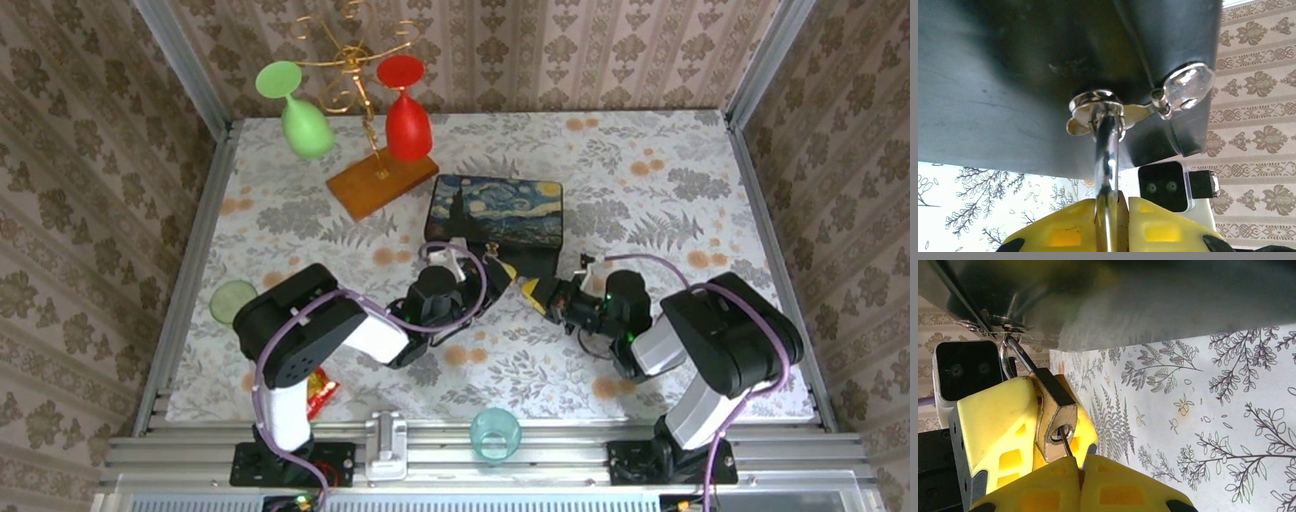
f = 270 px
Would a 3 cm advance of the TCP along its approach vector fall short of the padlock at pixel <1057, 419>?
1) Yes
2) No
2
Can you tell me the distance from the gripper's fingers to the key at pixel <1066, 442>? No need to be exact.
2 cm
Sighting down the gripper, is the padlock at pixel <1057, 419> within 2.7 cm of that line?
1) No
2) Yes
2
